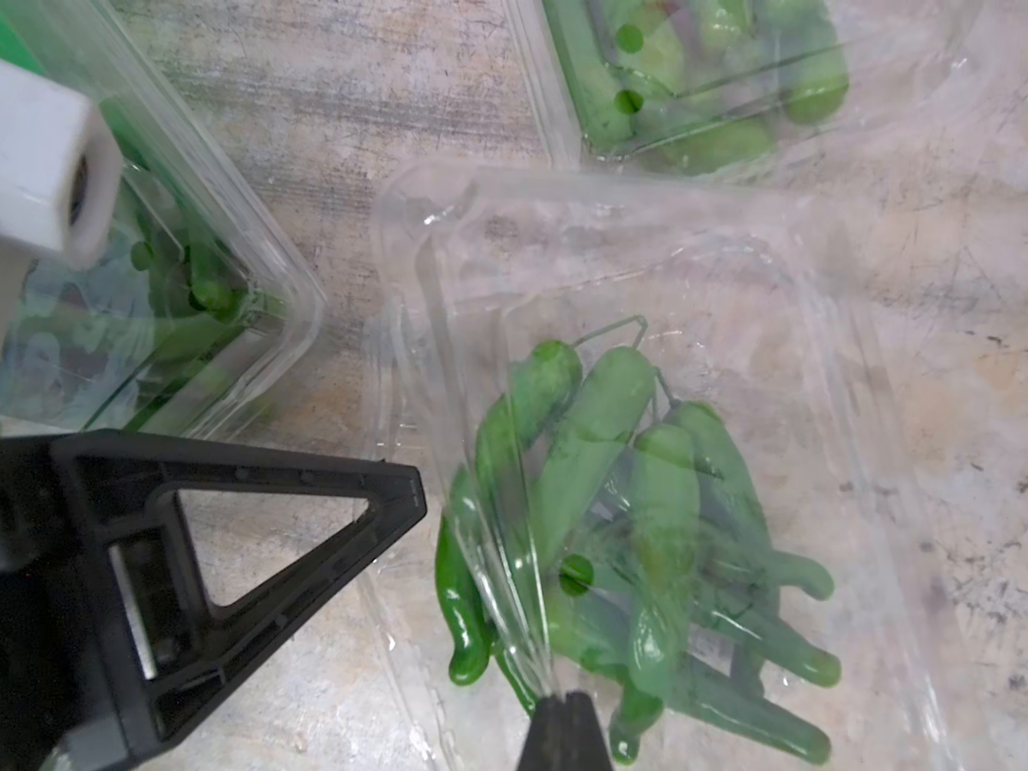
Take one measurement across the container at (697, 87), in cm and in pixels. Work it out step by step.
Physical size: about 17.0 cm
Edge pixels: (529, 88), (935, 88)
Size in pixels = 935 - 529 = 406 px
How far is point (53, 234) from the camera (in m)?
0.098
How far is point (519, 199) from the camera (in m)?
0.224
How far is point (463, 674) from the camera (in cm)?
15.7
